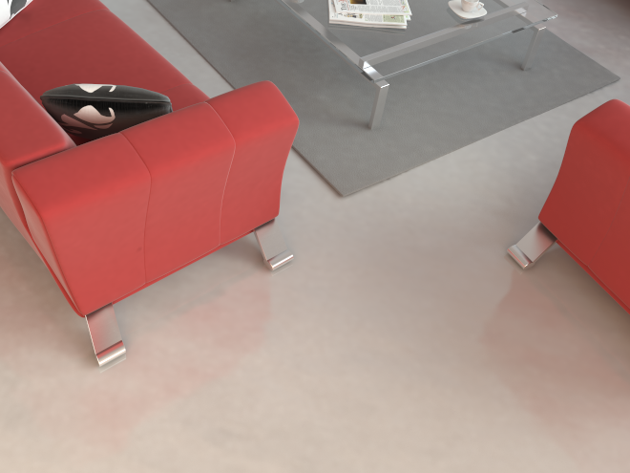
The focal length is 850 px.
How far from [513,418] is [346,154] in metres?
1.30

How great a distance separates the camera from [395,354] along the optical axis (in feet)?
9.43

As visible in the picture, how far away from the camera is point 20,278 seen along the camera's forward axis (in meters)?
2.88

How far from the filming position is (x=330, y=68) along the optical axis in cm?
395

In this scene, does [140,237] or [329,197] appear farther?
[329,197]

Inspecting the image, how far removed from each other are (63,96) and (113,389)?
918 mm

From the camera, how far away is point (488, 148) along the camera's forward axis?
3.69 m

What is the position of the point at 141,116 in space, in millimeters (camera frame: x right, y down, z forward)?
(-527, -366, 2539)

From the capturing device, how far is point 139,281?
8.93 ft

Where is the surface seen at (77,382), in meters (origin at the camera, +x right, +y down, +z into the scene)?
(-0.75, 0.46, 2.63)

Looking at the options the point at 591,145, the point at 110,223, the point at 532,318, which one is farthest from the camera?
the point at 532,318

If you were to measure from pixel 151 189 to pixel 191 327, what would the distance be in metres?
0.61

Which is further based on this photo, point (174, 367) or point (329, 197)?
point (329, 197)

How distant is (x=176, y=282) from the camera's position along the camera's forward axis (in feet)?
9.72

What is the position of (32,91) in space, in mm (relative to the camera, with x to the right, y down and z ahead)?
(-1026, -528, 3011)

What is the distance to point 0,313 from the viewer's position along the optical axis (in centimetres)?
277

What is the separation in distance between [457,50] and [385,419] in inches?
67.7

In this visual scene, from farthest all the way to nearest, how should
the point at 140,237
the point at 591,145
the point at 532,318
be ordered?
the point at 532,318 > the point at 591,145 > the point at 140,237

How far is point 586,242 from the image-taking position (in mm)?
3048

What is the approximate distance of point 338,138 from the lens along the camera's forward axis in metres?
3.60

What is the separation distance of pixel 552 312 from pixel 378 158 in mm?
947

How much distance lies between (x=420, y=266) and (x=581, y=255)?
1.85 ft
